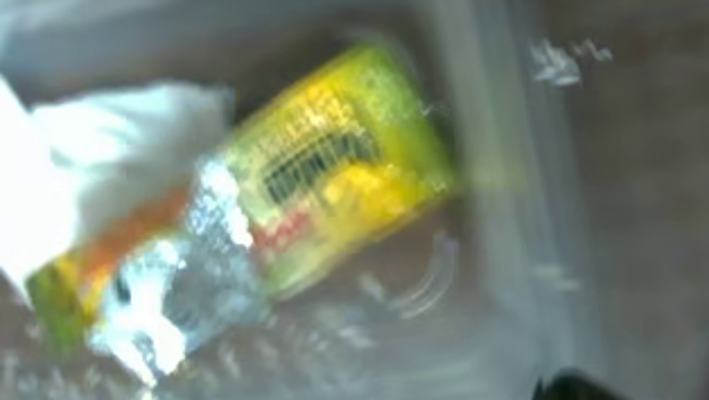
> Range to the spot at pixel (581, 290)? (Unit: mm) Format: JSON
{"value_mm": 253}
> Quick one: depth of the spot at pixel (701, 322)? (Unit: mm) Format: JSON
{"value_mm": 251}
> For this image, determine the depth of the spot at pixel (434, 319). (Unit: mm) Format: JSON
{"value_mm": 255}
> dist the spot at pixel (202, 290) to the spot at pixel (707, 294)? (Unit: mm) Format: JSON
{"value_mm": 162}
> What's the z-distance of the spot at pixel (707, 294) from the camera? (Unit: mm) Format: JSON
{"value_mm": 251}
